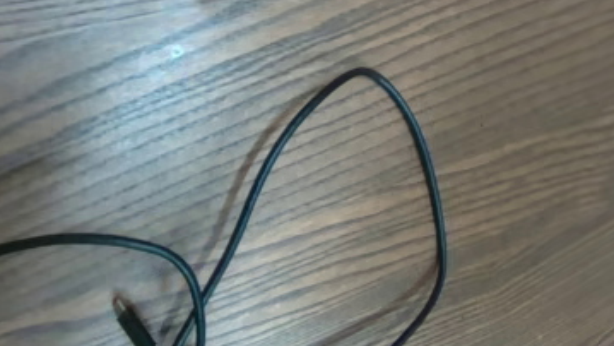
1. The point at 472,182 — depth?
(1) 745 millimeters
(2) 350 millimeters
(2) 350 millimeters
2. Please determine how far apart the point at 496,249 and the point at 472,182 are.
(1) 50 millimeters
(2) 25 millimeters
(1) 50 millimeters
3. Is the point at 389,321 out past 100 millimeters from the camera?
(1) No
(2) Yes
(2) Yes
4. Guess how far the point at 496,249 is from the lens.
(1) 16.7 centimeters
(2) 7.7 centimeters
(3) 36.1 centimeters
(3) 36.1 centimeters
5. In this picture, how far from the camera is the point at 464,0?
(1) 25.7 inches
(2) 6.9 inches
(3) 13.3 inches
(3) 13.3 inches
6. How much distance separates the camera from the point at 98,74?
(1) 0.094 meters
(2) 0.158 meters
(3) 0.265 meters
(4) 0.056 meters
(3) 0.265 meters
